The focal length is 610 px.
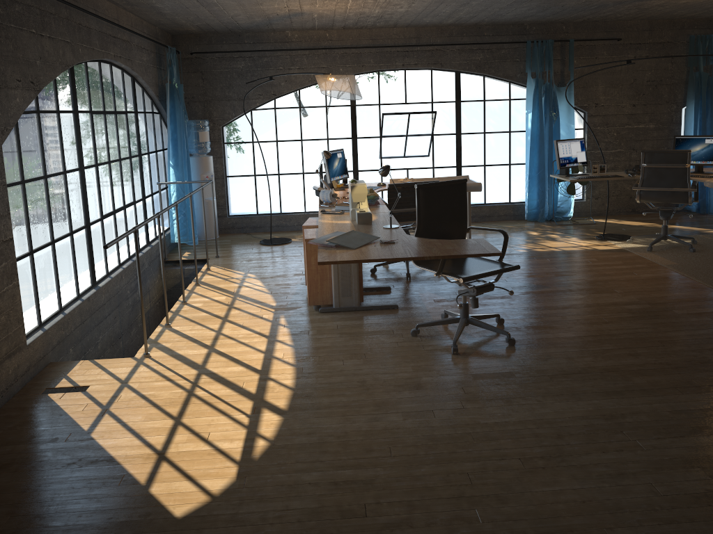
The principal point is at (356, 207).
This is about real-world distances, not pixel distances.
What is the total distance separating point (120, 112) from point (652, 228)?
600 cm

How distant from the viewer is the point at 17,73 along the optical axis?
11.9ft

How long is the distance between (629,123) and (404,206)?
4179 mm

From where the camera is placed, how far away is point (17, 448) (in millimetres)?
2857

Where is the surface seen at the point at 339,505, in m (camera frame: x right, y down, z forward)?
(-0.07, 1.14, 2.36)

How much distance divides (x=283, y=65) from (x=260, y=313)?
3953mm

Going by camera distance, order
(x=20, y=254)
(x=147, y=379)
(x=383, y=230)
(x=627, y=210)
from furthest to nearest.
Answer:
(x=20, y=254) → (x=627, y=210) → (x=383, y=230) → (x=147, y=379)

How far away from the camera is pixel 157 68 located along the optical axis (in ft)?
22.4

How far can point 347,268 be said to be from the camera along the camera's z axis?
15.1ft

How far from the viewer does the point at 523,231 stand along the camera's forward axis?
7.39 m

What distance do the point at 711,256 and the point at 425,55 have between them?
395cm

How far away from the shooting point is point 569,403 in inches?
122

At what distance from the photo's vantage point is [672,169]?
6023 mm

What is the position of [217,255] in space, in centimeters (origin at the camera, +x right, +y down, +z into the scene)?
(-149, 52, 660)

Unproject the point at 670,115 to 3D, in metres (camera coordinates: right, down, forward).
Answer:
(4.10, -1.20, 8.04)

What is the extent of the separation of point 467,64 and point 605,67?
1.79 metres

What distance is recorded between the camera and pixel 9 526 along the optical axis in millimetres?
2305

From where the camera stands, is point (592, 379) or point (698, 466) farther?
point (592, 379)

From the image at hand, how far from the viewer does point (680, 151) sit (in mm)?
5948

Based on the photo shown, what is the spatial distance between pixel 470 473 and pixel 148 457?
141 centimetres

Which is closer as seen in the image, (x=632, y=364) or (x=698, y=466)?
(x=698, y=466)

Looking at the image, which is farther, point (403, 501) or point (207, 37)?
point (207, 37)

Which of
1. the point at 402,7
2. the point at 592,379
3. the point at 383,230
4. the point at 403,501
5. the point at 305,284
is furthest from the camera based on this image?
the point at 402,7
